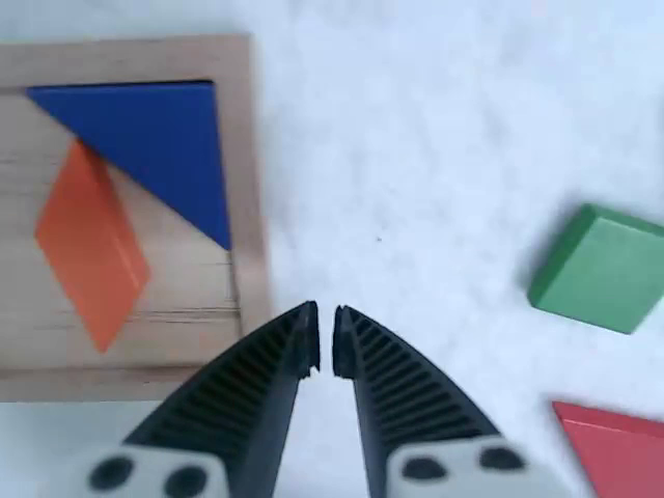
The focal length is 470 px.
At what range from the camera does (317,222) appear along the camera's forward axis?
5.63 inches

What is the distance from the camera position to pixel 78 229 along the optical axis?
13.5cm

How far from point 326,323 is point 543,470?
9.8 centimetres

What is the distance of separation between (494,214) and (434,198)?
0.02 m

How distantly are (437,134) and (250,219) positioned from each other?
5.8 centimetres

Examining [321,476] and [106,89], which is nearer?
[106,89]

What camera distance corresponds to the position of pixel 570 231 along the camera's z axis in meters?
0.14

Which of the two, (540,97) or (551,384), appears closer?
(540,97)

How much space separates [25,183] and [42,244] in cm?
1.8

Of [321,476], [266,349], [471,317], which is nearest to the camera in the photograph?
[266,349]

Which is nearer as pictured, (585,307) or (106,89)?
(106,89)

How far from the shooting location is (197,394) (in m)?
0.09

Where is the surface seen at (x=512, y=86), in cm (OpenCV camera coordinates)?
(4.4, -4.2, 12.2)

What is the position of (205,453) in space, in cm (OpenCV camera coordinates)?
(-2.3, 3.5, 8.0)

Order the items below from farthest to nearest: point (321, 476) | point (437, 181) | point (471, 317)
1. point (321, 476)
2. point (471, 317)
3. point (437, 181)

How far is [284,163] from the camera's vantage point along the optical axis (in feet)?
0.44

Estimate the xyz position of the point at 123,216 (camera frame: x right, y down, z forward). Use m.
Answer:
(-0.065, -0.010, 0.140)

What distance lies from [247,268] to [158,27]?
0.227 ft

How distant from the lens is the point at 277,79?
0.401ft

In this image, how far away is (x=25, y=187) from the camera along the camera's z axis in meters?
0.14

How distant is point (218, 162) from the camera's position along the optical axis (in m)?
0.12

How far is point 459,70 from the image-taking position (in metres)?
0.12

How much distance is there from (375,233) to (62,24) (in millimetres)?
99
